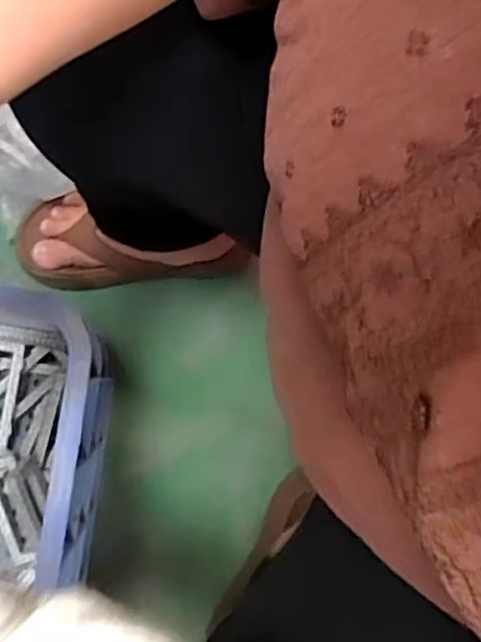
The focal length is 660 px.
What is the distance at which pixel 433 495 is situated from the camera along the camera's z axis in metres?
0.200

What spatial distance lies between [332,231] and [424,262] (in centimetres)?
3.5

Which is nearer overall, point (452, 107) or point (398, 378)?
point (452, 107)

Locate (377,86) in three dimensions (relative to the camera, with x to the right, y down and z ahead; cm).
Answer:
(3.9, -6.8, 18.9)

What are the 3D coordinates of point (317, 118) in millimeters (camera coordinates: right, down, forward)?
(25, -66, 213)

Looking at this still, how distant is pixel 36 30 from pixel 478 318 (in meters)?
0.196

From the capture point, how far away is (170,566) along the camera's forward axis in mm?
709

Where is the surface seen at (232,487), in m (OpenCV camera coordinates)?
(-0.011, 0.178, 0.743)

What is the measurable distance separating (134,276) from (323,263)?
1.727ft

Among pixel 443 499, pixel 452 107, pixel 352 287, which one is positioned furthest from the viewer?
pixel 352 287

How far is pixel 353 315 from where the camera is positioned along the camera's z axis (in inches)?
8.78

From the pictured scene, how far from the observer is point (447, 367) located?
189 millimetres

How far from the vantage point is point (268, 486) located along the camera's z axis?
749 millimetres

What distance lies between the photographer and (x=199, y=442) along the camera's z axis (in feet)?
2.449

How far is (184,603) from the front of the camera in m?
0.702

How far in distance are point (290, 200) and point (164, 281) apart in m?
0.530

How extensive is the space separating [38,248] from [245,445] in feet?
1.033

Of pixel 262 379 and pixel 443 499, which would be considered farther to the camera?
pixel 262 379

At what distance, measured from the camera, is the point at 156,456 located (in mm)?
731

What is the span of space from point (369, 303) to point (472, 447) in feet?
0.165

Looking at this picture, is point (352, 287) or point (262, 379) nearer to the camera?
point (352, 287)

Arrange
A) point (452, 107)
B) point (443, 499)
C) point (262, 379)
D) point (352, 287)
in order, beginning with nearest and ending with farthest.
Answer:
1. point (452, 107)
2. point (443, 499)
3. point (352, 287)
4. point (262, 379)

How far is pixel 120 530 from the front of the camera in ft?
2.310
